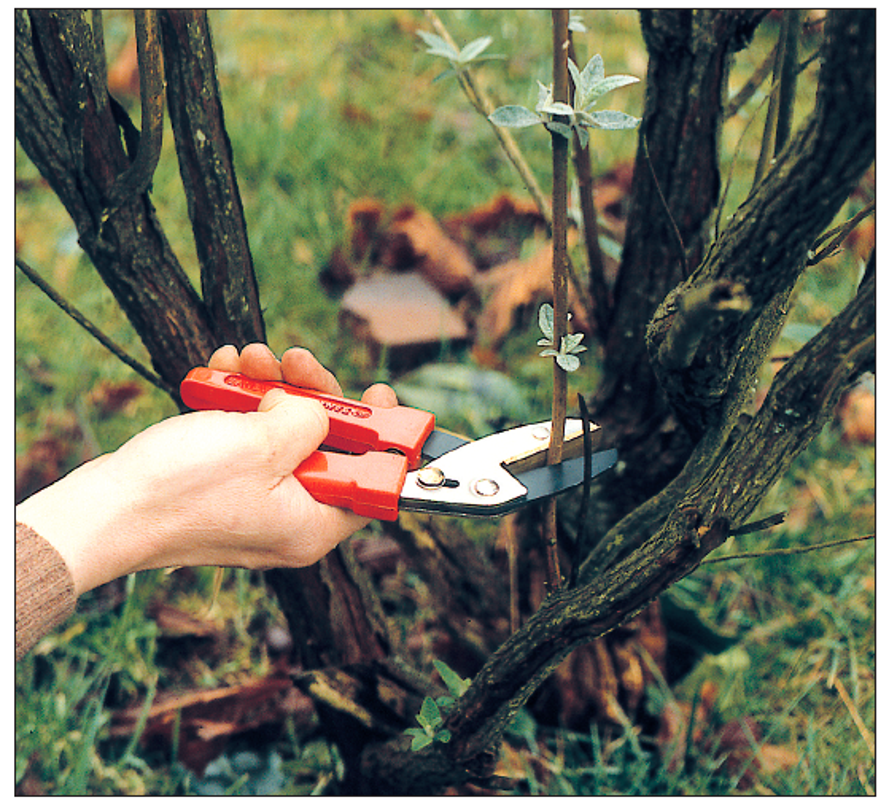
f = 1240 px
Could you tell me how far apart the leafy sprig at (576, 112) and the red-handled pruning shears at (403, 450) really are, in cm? 21.2 cm
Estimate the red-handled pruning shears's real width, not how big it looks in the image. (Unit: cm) 5.6 cm
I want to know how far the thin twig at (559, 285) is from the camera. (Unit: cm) 53.6 cm
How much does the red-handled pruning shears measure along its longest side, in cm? 21.4 cm
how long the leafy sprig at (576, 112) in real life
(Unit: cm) 6.4 cm
